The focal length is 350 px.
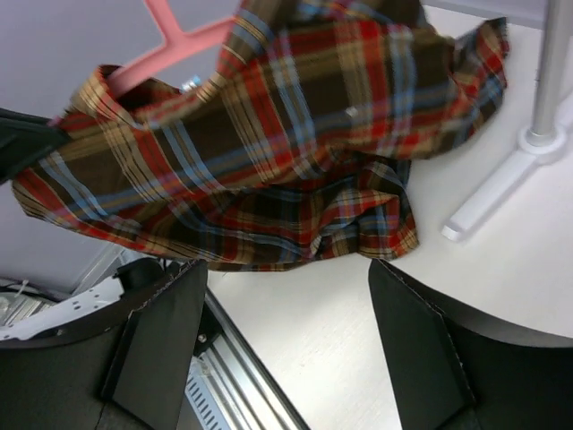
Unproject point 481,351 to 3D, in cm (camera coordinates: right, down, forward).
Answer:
(3.4, 2.4, 6.3)

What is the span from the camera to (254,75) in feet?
0.96

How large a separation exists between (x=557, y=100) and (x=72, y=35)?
0.73 meters

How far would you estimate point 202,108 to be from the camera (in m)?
0.30

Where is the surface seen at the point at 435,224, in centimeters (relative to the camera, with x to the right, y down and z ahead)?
(21.5, 0.8, 51.6)

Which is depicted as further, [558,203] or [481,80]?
[481,80]

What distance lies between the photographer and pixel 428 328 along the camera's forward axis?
0.09 metres

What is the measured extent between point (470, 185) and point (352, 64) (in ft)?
1.01

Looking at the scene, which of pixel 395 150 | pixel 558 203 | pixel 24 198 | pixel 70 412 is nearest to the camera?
pixel 70 412

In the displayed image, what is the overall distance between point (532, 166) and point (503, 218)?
0.263 ft

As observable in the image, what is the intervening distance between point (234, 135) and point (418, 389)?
275mm

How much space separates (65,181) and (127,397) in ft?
1.02

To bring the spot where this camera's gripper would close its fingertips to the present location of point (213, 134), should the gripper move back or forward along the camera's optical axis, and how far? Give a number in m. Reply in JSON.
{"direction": "forward", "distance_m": 0.171}

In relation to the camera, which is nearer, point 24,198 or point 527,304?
point 24,198

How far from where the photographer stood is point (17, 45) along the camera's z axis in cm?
55.2

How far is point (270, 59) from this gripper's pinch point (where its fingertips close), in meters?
0.21

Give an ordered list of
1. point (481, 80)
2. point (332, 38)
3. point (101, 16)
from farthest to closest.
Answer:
point (101, 16), point (481, 80), point (332, 38)

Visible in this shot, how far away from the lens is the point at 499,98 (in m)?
0.51

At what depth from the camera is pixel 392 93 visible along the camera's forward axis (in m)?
0.34

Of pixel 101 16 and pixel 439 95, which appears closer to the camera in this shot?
pixel 439 95

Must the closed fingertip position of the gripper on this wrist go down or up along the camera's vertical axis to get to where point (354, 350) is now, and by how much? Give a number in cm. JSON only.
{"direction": "down", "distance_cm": 16.8}

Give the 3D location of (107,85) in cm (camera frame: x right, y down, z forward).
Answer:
(-14.5, -10.6, 27.6)

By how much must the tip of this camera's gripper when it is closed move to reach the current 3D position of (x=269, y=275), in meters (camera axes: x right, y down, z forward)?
(-0.033, 0.079, 0.462)

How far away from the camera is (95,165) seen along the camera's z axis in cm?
32.0

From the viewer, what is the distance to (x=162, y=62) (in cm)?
28.1

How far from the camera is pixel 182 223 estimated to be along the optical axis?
1.437 feet

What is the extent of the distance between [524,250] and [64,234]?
86.9 centimetres
